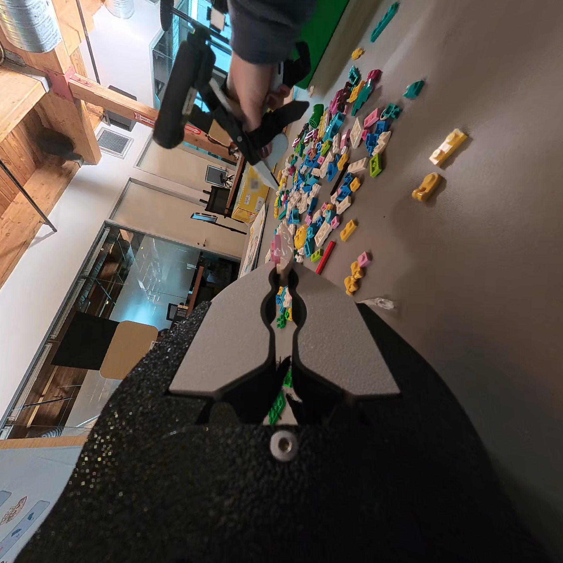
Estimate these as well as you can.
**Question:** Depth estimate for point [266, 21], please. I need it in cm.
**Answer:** 21.7 cm

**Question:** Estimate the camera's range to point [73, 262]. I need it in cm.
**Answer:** 337.7 cm

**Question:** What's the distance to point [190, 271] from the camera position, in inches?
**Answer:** 160.7 in

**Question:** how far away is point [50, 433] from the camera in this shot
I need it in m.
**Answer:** 2.964 m

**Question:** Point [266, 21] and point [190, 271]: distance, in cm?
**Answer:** 416.9 cm

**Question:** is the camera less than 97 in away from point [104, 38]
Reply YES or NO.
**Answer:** NO

